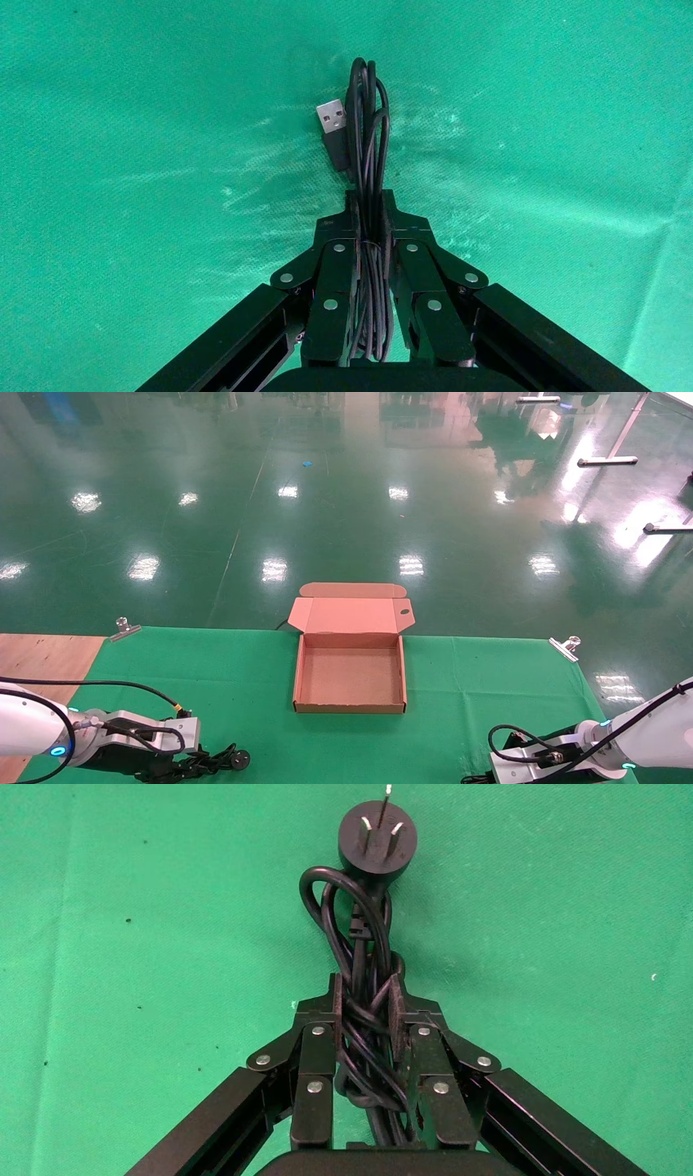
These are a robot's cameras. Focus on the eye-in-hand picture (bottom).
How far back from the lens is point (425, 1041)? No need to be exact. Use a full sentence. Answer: Relative to the camera, point (425, 1041) sits at a depth of 119 millimeters.
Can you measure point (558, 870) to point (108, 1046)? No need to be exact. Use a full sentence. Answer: The 3D distance between point (558, 870) and point (108, 1046) comes to 264 millimeters.
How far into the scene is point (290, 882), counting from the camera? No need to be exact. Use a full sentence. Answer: Relative to the camera, point (290, 882) sits at a depth of 188 millimeters.
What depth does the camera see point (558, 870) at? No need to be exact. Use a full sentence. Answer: The camera sees point (558, 870) at a depth of 178 millimeters.
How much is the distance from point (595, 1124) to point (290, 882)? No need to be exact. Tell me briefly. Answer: Straight-line distance, point (595, 1124) to point (290, 882): 209 millimeters.
